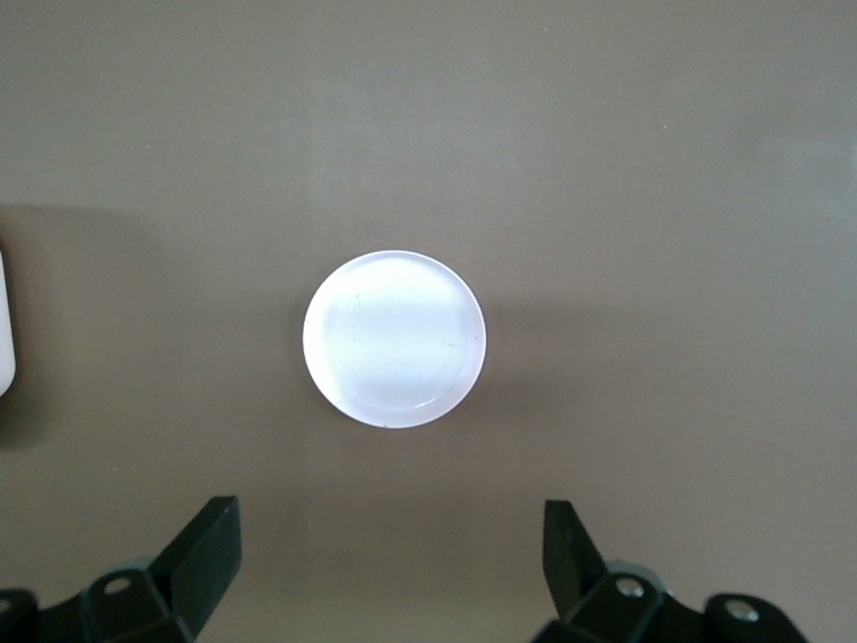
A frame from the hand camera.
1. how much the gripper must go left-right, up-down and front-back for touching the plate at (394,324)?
Left by 1.0 inches / up by 0.6 inches / forward by 15.0 inches
